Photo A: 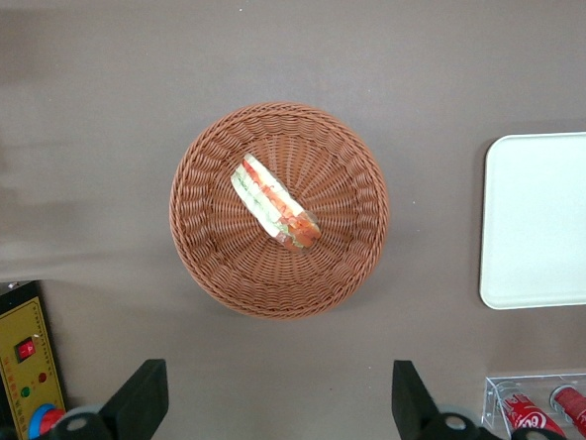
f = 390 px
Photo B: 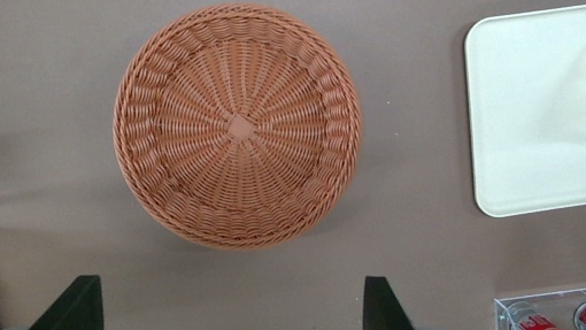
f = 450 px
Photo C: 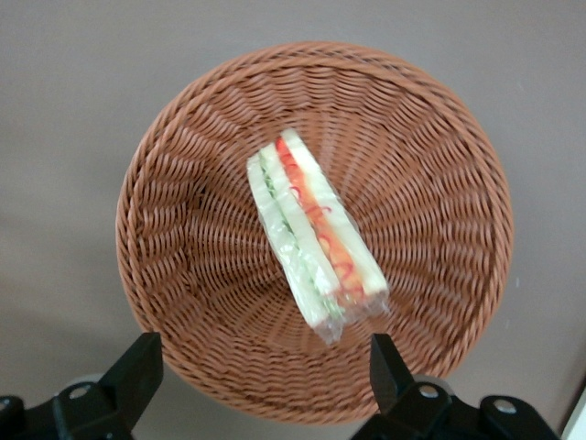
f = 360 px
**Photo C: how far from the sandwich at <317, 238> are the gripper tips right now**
About 69 millimetres straight-line.

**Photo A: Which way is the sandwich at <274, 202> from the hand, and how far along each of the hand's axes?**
Move 30 millimetres left, 51 millimetres up and 309 millimetres forward.

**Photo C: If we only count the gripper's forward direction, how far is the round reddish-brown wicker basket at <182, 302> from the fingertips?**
133 millimetres along the approach axis.

